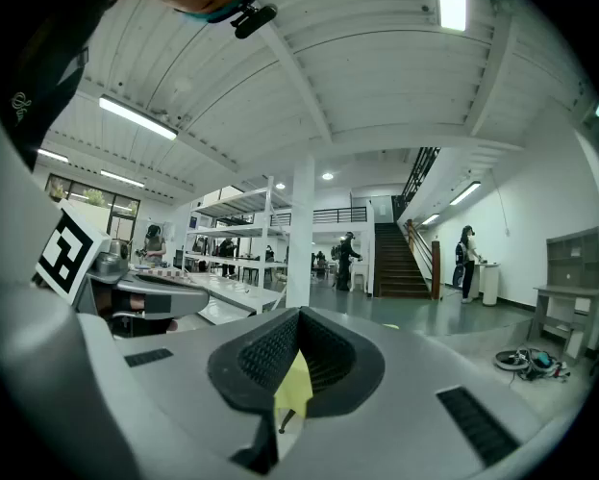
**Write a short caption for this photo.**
A wide-angle gripper view of a bright indoor workspace with people, shelves and a staircase.

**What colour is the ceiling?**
White

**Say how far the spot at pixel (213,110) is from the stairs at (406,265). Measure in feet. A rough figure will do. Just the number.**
18

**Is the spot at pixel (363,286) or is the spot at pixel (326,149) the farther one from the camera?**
spot at pixel (363,286)

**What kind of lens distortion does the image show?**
Strong fisheye distortion with dark corners

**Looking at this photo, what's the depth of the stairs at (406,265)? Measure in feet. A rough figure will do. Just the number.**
12

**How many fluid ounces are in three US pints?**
Three US pints contain 48 US fluid ounces.

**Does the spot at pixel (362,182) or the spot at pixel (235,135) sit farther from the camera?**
spot at pixel (362,182)

